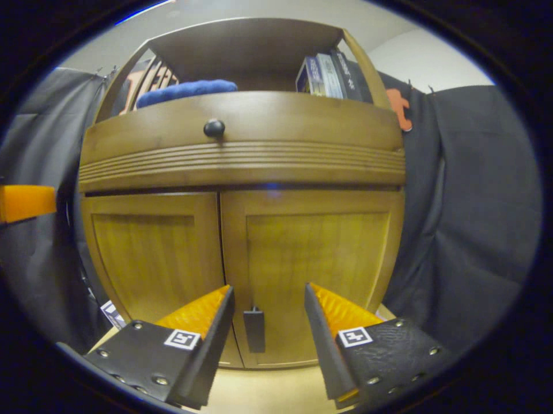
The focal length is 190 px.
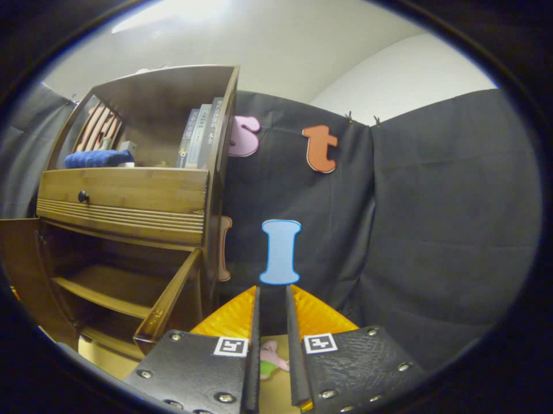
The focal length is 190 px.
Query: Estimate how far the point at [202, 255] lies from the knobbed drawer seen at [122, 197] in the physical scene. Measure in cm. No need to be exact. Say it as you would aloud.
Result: twenty centimetres
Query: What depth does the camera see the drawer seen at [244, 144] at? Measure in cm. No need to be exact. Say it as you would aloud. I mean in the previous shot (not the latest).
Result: twenty centimetres
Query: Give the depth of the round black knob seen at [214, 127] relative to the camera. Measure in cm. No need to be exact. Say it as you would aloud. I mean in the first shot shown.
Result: eighteen centimetres
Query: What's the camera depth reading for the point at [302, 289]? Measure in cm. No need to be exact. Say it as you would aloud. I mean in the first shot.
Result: twenty-three centimetres
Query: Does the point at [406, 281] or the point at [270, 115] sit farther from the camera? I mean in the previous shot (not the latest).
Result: the point at [406, 281]
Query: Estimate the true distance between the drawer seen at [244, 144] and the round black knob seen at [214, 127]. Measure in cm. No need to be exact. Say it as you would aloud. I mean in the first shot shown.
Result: four centimetres
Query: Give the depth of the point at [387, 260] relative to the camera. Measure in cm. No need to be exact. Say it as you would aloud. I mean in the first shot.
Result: twenty-four centimetres
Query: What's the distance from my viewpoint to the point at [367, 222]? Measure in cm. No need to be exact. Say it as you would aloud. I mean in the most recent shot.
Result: eighty-one centimetres
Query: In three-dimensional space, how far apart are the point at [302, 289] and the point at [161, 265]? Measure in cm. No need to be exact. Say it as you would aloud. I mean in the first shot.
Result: twenty centimetres
